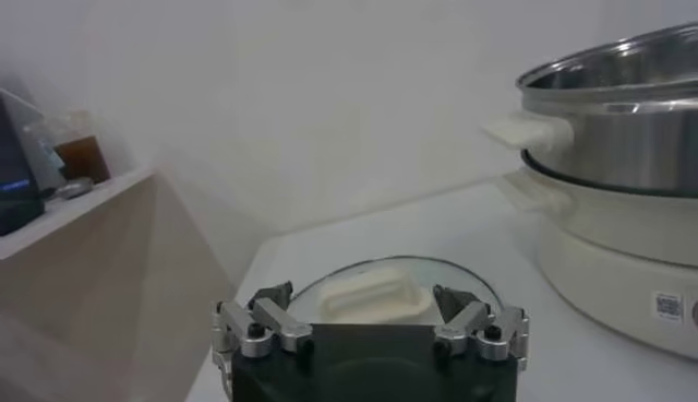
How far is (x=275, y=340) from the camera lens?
6.18 inches

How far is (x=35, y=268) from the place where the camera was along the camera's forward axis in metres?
0.78

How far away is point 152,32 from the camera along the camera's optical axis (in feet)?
1.97

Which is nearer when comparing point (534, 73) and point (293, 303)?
point (534, 73)

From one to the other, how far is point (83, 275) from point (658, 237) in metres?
0.97

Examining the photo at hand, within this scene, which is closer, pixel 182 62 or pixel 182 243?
pixel 182 62

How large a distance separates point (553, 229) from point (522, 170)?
62 mm

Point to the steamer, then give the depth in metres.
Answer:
(616, 164), 0.241 metres

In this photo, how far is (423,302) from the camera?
38.6 cm

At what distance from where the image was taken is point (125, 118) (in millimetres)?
656

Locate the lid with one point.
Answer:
(387,293)

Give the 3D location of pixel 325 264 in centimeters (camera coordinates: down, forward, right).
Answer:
(9.1, 56.6, -3.7)

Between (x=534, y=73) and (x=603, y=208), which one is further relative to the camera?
(x=534, y=73)

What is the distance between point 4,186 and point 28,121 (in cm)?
12.3

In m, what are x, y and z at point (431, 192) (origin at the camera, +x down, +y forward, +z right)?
(-0.027, 0.688, 0.157)

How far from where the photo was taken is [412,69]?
1.999 ft

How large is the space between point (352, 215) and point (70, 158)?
1.689 ft

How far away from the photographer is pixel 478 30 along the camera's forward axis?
0.58m

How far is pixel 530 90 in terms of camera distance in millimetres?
295
